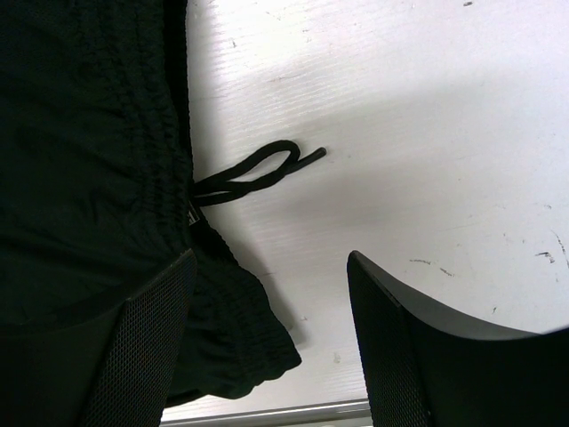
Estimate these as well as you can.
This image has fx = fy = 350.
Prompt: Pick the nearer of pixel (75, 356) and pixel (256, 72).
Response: pixel (75, 356)

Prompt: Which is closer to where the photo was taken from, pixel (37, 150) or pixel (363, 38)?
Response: pixel (363, 38)

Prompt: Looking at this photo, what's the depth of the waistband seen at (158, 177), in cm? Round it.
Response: 21

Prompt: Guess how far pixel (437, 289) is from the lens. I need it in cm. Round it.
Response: 26

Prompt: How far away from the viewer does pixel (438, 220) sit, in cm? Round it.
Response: 24

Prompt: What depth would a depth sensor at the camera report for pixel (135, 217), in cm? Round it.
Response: 23

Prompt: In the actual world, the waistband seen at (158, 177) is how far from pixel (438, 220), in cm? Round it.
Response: 19

